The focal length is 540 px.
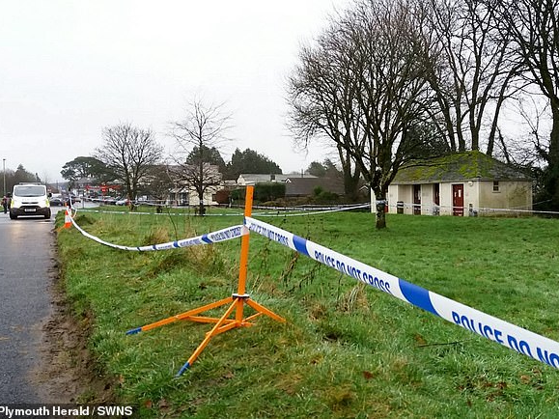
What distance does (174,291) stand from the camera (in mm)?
6032

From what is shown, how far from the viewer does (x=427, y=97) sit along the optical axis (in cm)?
2503

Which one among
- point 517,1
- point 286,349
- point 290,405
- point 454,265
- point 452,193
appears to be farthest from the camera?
point 452,193

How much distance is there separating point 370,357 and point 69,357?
2639 millimetres

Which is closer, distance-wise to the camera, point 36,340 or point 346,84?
point 36,340

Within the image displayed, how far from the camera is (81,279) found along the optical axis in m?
7.52

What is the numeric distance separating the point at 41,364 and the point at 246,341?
180cm

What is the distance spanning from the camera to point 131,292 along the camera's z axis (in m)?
6.45

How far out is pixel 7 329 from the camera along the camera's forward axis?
5.54 meters

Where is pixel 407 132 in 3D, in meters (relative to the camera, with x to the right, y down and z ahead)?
(6.32, -3.78, 26.34)

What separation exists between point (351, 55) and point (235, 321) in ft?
70.6

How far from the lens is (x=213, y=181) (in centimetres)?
4070

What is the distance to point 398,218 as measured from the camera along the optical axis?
108ft

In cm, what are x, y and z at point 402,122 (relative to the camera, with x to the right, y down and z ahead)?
(574, -409, 2505)

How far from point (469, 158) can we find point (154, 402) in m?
37.4

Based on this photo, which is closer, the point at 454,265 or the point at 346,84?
the point at 454,265

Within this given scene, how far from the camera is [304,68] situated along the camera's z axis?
2608 cm

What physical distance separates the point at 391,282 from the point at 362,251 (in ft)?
45.1

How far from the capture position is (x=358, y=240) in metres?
20.3

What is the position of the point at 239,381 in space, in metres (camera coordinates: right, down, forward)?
(-0.26, 1.13, 3.52)

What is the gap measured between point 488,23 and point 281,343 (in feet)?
118

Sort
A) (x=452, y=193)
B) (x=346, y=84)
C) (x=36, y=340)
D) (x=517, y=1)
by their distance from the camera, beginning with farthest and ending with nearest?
(x=452, y=193), (x=517, y=1), (x=346, y=84), (x=36, y=340)

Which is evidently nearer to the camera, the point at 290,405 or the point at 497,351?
the point at 290,405
